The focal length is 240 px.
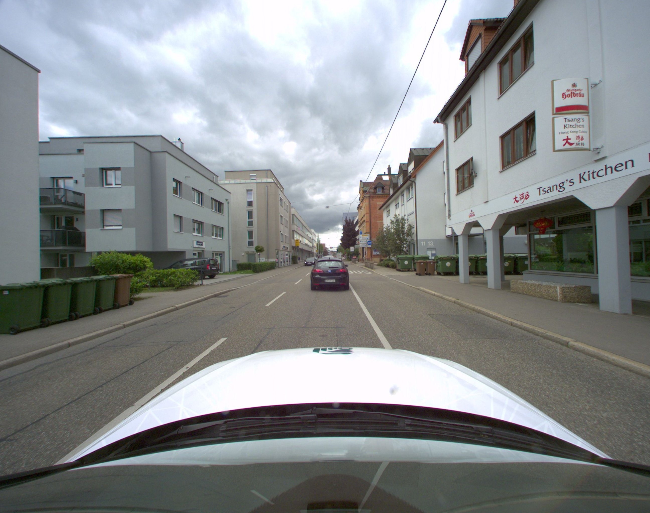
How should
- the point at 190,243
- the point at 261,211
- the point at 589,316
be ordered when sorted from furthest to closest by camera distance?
the point at 261,211, the point at 190,243, the point at 589,316

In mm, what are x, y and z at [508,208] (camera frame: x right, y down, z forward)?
(6509, -1665, 8836)

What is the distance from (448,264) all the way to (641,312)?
37.6 ft

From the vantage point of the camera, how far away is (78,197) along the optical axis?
1766cm

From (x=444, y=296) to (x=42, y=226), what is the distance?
53.4ft

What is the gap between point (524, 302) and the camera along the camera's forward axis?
6905mm

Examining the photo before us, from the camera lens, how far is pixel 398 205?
1140 inches

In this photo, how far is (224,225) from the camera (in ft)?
90.3

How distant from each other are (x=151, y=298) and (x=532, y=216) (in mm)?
16317

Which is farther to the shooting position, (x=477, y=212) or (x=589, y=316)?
(x=477, y=212)

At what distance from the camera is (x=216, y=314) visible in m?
6.83

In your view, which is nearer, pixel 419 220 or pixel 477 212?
pixel 477 212

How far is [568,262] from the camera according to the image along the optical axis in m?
9.67

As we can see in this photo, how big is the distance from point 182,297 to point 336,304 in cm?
635

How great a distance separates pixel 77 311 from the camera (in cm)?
636

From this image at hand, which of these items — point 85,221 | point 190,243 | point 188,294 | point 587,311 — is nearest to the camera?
point 587,311

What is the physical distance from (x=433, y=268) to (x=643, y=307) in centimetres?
1143

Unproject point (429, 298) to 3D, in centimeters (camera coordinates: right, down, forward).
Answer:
(352, 151, 857)

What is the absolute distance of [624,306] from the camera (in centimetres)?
617

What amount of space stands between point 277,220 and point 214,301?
88.0 feet

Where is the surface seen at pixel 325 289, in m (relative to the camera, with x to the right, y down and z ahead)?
(-0.19, 1.51, 10.90)

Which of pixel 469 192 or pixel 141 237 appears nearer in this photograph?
pixel 469 192

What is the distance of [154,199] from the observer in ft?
58.2
